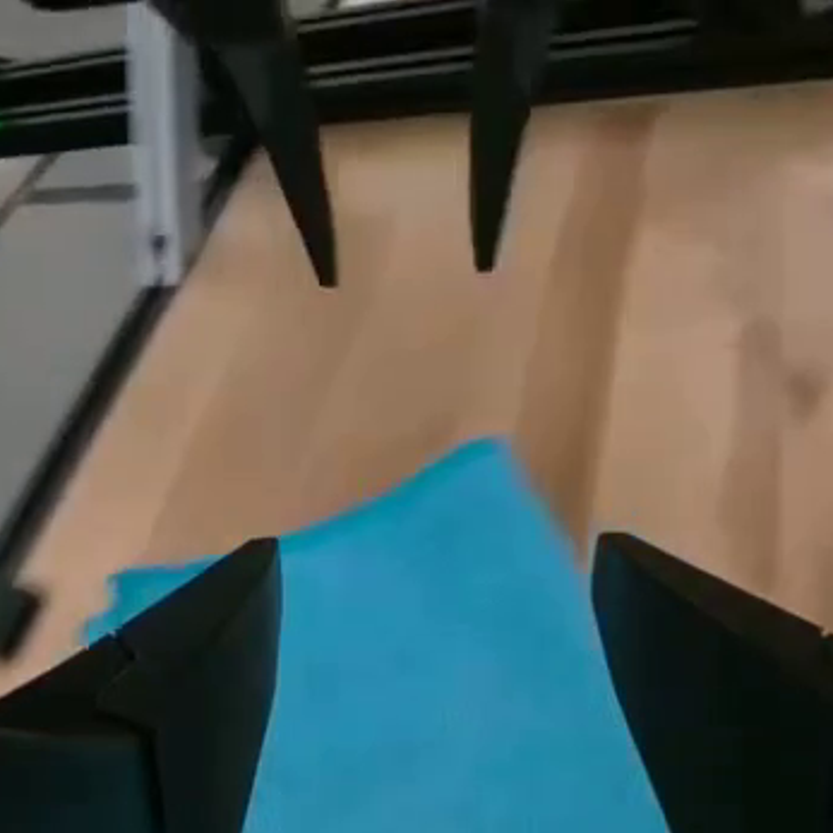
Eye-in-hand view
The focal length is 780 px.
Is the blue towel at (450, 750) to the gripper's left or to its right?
right
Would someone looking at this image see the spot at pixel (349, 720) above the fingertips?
no
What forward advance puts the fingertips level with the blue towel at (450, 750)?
5.3 cm
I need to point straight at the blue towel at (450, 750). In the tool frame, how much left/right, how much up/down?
1.1 cm right and 8.2 cm down
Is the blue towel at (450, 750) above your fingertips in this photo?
no
